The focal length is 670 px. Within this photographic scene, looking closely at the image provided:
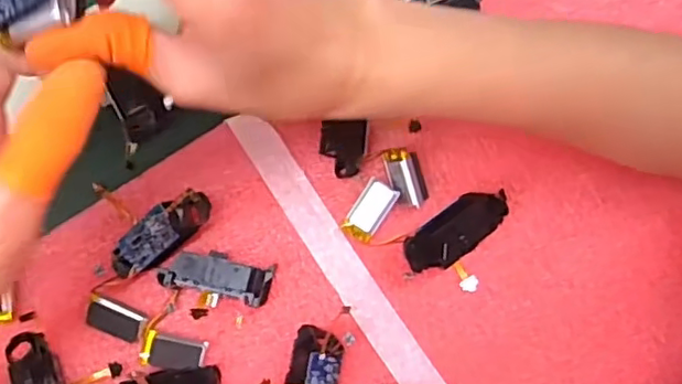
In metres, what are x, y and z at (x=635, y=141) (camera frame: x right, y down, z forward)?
(0.135, -0.023, 0.306)

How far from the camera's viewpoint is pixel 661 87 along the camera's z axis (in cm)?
29.2

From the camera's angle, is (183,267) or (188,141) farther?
(188,141)

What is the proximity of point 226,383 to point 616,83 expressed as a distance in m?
0.230

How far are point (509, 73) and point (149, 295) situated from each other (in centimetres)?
20.4

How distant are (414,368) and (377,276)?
49 millimetres

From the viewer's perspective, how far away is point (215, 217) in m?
0.340

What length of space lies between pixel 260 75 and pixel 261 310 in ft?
0.489

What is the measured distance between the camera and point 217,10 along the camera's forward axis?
0.642 feet

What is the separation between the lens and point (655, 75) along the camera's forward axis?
0.954ft

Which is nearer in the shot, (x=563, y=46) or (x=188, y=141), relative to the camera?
(x=563, y=46)

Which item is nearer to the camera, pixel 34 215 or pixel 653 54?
pixel 34 215

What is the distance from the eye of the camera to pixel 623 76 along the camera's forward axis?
0.963 feet

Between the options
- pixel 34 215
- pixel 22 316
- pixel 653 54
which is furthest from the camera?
pixel 22 316

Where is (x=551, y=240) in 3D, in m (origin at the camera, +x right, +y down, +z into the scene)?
(0.109, 0.025, 0.346)

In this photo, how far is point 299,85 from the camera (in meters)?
0.237

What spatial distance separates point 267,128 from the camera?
1.149 ft

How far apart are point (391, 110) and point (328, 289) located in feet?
0.356

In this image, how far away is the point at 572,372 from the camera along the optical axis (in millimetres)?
334

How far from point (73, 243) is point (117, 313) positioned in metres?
0.047

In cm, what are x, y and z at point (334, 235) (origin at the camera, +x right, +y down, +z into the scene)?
(-0.3, 2.2, 34.3)

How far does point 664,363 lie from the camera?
337 mm

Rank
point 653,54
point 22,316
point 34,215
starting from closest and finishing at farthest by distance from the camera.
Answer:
point 34,215 < point 653,54 < point 22,316
